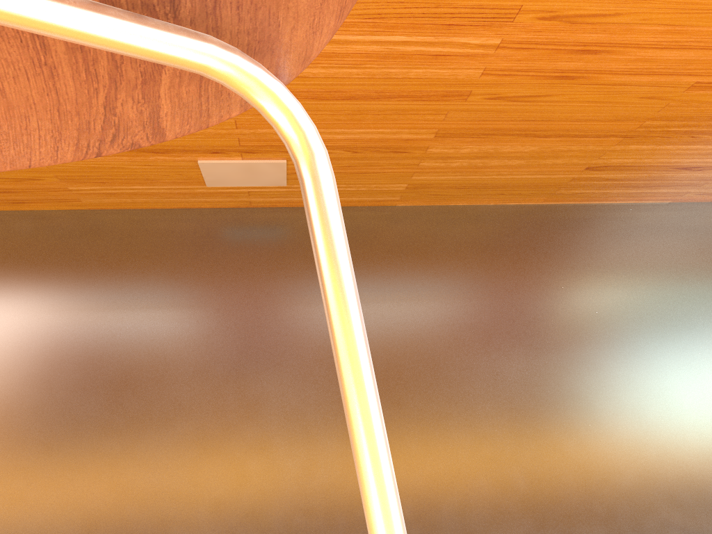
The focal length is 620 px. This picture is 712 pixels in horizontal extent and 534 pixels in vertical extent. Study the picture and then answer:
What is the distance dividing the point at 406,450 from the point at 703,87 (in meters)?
0.63

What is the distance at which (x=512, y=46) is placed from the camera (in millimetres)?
576

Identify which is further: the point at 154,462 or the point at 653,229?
the point at 653,229

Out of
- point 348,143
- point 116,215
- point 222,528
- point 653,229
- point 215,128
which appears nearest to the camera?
point 215,128

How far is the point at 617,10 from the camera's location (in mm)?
529

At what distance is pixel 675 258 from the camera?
107 cm

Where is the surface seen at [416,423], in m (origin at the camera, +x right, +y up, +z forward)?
(0.09, -0.25, 0.96)

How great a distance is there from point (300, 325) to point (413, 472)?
29 centimetres

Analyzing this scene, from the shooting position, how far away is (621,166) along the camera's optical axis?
2.97 feet

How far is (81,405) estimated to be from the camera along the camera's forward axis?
0.92 metres

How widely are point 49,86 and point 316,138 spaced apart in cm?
9

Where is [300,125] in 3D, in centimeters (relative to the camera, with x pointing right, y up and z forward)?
(-2, 5, 20)

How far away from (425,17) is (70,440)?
2.52 ft

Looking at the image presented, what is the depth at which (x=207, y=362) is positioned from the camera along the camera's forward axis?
95 centimetres

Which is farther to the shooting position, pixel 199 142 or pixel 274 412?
pixel 274 412

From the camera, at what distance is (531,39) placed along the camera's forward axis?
57 cm

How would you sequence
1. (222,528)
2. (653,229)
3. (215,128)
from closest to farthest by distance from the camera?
(215,128), (222,528), (653,229)

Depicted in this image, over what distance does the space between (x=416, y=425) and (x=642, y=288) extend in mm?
457

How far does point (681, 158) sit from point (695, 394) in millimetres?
404

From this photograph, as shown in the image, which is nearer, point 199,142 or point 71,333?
point 199,142

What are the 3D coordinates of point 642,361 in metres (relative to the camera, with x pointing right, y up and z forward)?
(0.48, -0.16, 1.03)

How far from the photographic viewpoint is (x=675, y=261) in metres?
1.07

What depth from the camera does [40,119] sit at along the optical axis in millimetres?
213
